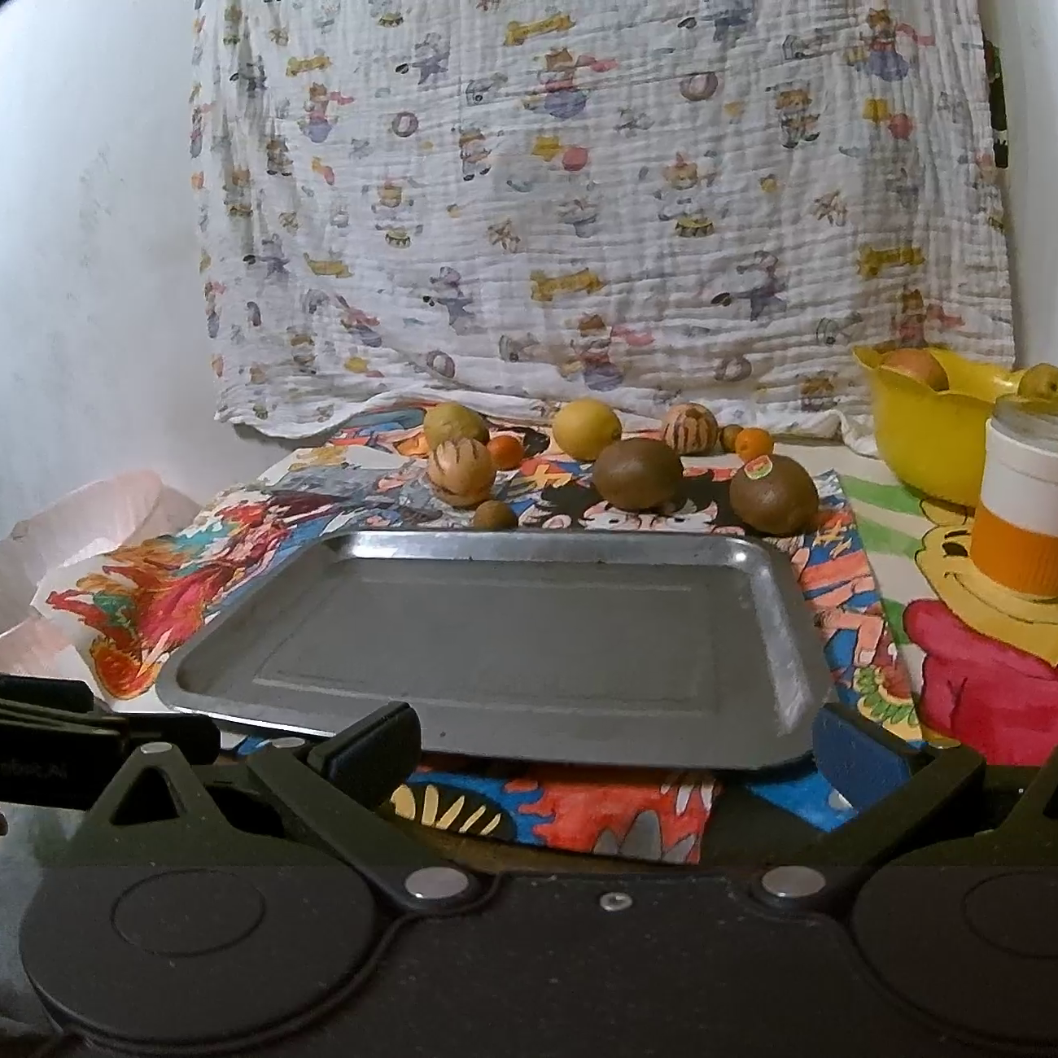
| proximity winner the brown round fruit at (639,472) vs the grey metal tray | The grey metal tray. |
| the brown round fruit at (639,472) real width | 65 millimeters. |
